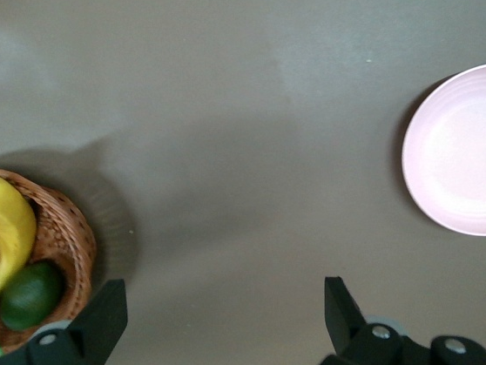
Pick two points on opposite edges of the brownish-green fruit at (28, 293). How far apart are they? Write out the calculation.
True size ≈ 6.3 cm
Edges: (13, 278), (48, 314)
Apparent size = √((48 - 13)² + (314 - 278)²) = 50 px
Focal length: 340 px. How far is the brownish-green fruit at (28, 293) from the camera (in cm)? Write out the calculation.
Distance from the camera = focal length × true size / apparent size = 340 × 6.3 / 50 = 42.8 cm
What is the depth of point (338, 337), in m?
0.125
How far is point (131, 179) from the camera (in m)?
0.445
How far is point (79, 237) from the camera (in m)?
0.398
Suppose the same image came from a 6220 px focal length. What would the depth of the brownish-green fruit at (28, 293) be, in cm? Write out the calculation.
Distance from the camera = focal length × true size / apparent size = 6220 × 6.3 / 50 = 783.7 cm
